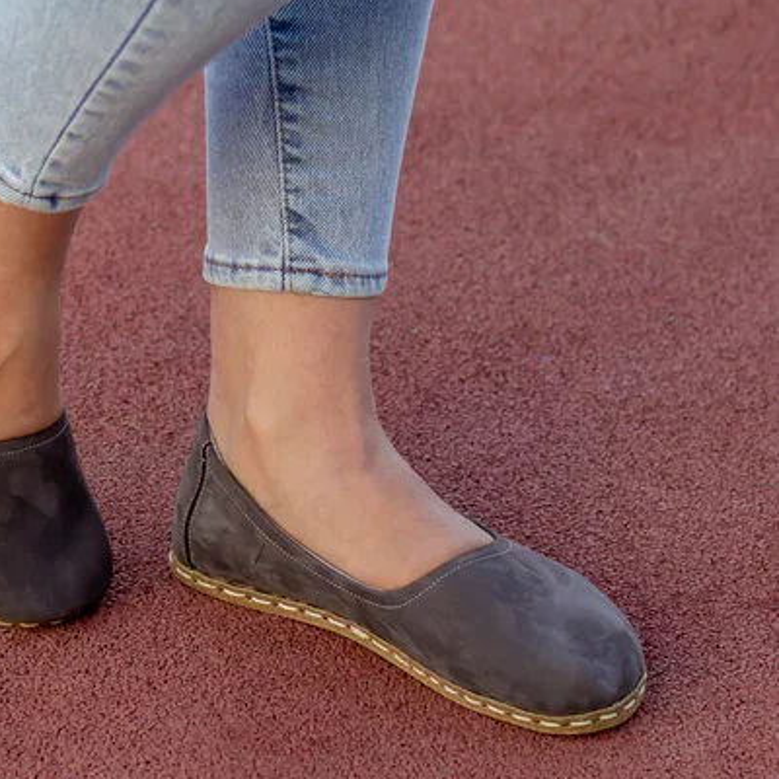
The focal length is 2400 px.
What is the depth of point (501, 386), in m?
1.36
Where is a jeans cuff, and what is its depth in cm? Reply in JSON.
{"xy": [291, 277], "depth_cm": 111.8}
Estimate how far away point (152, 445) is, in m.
1.30
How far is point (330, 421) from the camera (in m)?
1.15
